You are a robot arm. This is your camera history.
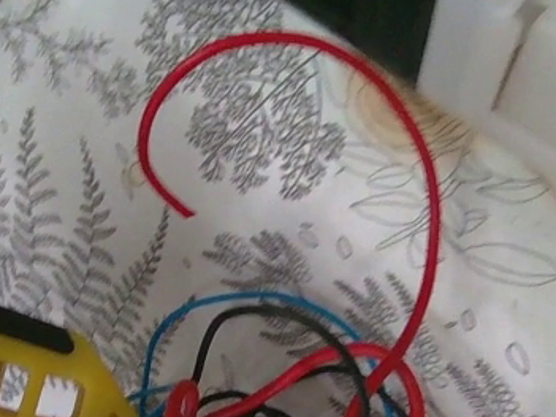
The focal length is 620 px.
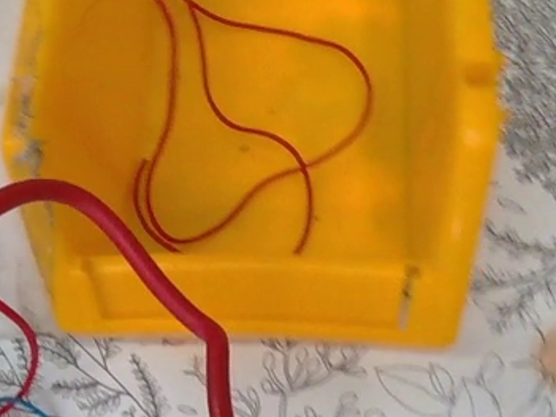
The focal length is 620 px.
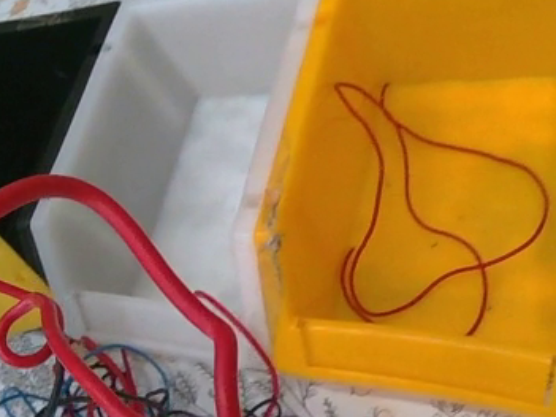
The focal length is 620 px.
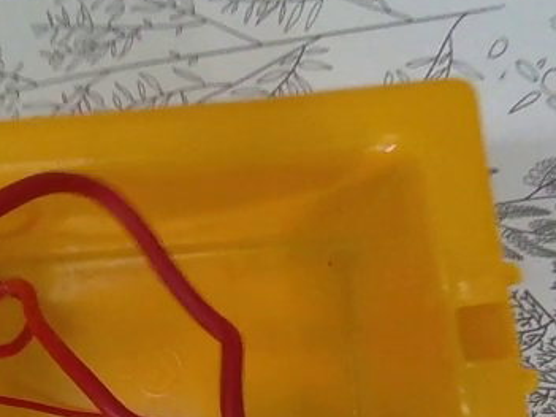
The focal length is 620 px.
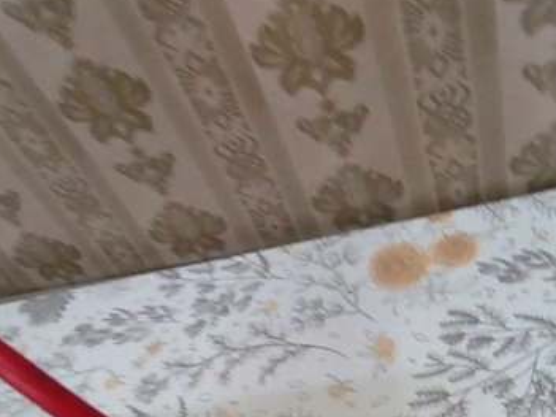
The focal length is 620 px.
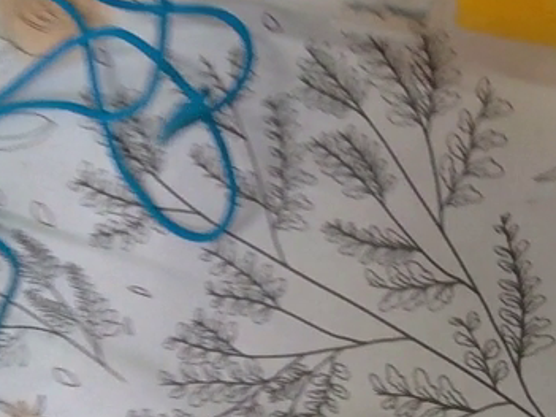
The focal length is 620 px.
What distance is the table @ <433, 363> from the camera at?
About 0.113 m
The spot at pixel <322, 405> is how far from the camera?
About 0.118 m
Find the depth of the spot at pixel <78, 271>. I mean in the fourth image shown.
About 0.154 m
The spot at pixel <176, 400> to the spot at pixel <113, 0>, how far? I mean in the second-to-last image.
About 0.268 m
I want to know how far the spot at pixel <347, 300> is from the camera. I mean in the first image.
About 0.157 m
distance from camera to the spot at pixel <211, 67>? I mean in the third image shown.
About 0.375 m
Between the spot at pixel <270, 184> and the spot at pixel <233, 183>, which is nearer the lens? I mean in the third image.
The spot at pixel <270, 184>
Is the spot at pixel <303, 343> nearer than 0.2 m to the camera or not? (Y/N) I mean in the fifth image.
N
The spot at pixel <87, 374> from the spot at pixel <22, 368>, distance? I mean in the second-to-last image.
About 0.453 m
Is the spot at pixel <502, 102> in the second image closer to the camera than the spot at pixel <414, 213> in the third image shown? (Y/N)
Y
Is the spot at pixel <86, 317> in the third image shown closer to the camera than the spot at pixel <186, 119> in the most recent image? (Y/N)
N
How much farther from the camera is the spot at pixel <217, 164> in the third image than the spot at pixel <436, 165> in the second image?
0.199 m
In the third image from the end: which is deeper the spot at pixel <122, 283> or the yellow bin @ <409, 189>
The spot at pixel <122, 283>
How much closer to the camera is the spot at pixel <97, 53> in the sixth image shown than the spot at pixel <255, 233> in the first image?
0.037 m
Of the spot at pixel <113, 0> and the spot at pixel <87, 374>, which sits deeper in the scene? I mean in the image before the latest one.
The spot at pixel <87, 374>
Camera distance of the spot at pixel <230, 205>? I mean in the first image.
About 0.175 m
